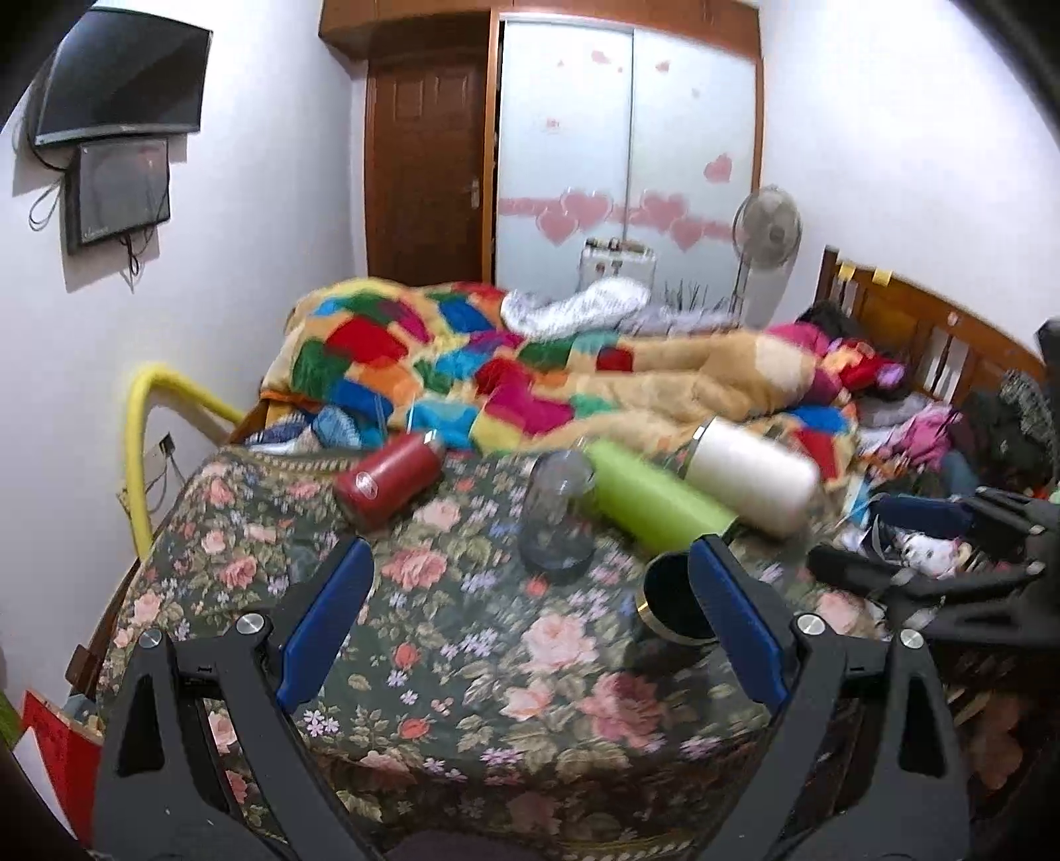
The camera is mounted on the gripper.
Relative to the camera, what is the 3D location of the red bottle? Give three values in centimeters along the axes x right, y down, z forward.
-14.4, 5.8, 35.7
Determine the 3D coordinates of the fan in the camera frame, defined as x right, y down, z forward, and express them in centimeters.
108.0, -92.4, 147.5
